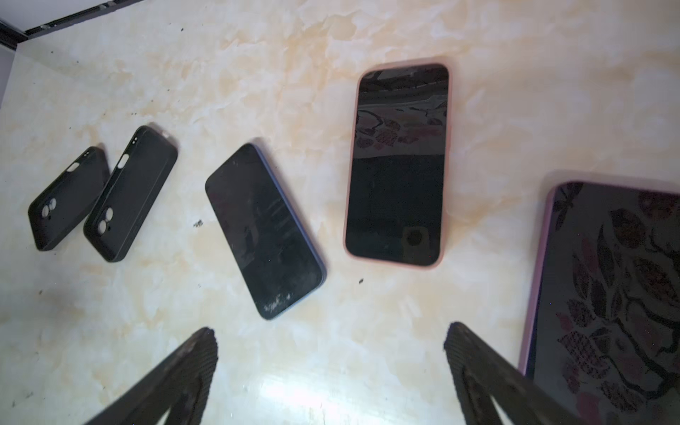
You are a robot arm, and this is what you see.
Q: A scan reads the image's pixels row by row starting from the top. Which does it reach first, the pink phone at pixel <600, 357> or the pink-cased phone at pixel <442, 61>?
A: the pink-cased phone
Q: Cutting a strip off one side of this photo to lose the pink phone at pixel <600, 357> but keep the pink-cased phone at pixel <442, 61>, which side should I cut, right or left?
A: right
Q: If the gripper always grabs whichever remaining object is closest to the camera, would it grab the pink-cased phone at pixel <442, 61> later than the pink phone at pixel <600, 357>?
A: yes
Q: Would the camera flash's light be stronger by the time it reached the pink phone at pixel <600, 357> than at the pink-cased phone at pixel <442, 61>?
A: yes
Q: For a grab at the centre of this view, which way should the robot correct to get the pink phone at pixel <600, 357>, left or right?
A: right
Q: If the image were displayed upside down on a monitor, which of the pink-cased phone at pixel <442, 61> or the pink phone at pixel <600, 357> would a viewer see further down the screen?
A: the pink-cased phone
